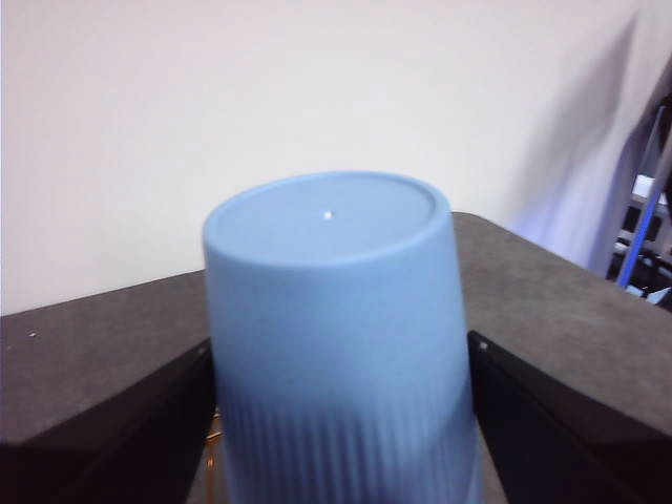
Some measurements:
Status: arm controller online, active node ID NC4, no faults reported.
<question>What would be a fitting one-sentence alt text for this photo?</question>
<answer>A blue, ribbed, cup-like object stands upside down in front of a wrist camera, with a dark grey surface and a pale wall behind it.</answer>
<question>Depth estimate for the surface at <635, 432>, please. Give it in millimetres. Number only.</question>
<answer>80</answer>
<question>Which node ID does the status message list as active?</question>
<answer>NC4</answer>
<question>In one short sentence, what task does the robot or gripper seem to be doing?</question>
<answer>It seems to be grasping an upside-down blue cup, either to pick it up or to put it down.</answer>
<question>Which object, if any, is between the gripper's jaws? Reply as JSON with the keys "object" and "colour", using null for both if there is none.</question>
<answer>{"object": "upside-down cup", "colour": "blue"}</answer>
